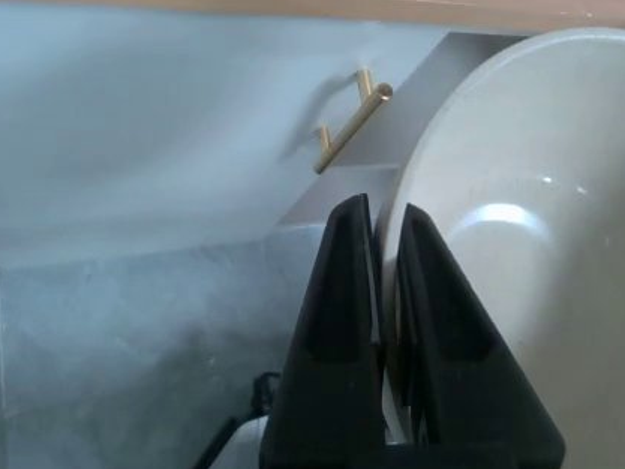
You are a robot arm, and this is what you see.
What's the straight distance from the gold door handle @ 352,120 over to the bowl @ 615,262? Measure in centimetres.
21.6 centimeters
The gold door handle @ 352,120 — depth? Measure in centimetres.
34.2 centimeters
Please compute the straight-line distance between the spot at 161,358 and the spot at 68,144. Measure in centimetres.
62.9 centimeters
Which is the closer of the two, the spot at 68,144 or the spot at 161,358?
The spot at 68,144
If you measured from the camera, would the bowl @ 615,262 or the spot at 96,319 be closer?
The bowl @ 615,262
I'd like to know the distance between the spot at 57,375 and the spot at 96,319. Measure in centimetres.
10.3 centimeters
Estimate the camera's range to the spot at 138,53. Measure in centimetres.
21.9 centimeters
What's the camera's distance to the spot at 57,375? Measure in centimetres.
81.1 centimeters
